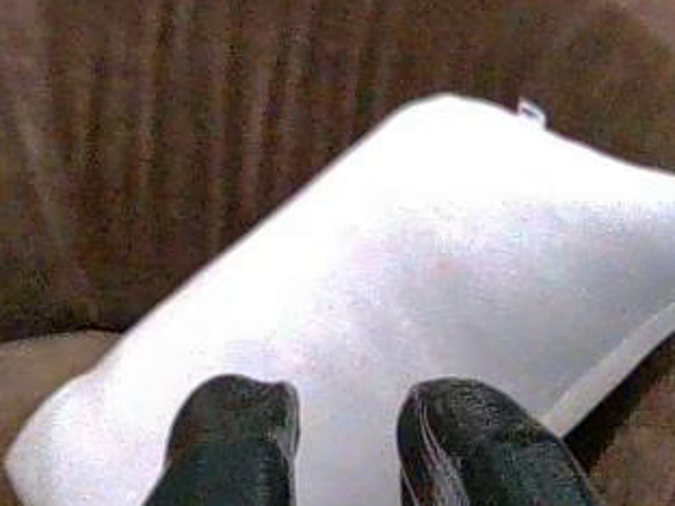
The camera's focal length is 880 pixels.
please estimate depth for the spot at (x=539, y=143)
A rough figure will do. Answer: 47 centimeters.
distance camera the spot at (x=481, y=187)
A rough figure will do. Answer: 46 centimeters.
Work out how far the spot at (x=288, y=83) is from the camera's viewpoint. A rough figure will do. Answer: 69 centimeters.
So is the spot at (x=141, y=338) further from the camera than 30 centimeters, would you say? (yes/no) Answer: Yes.
